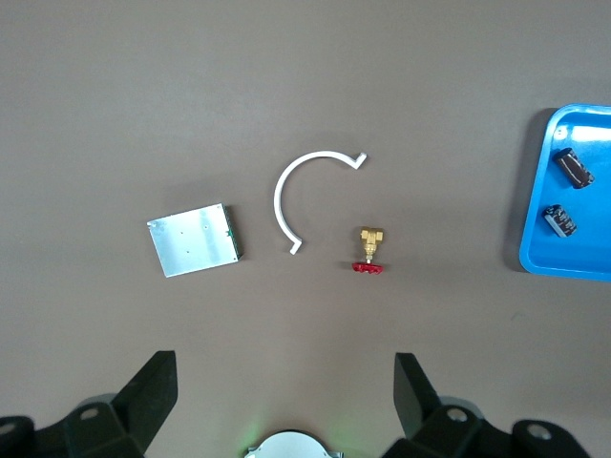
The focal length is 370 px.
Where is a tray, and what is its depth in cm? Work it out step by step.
Pixel: (579, 128)
Endpoints: (565, 106), (565, 276)
Size in pixels = 276 − 106 = 170 px
True size ≈ 26.4 cm
Distance from the camera = focal length × true size ÷ size in pixels = 370 × 26.4 ÷ 170 = 57.5 cm
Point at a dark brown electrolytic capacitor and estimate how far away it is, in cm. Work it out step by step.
Pixel: (579, 176)
Endpoints: (560, 152), (586, 185)
Size in pixels = √((586 − 560)² + (185 − 152)²) = 42 px
True size ≈ 6.5 cm
Distance from the camera = focal length × true size ÷ size in pixels = 370 × 6.5 ÷ 42 = 57.3 cm
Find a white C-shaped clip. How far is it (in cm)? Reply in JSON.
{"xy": [355, 162], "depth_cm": 58.0}
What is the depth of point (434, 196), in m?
0.607
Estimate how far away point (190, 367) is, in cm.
69.7
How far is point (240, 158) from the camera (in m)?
0.609
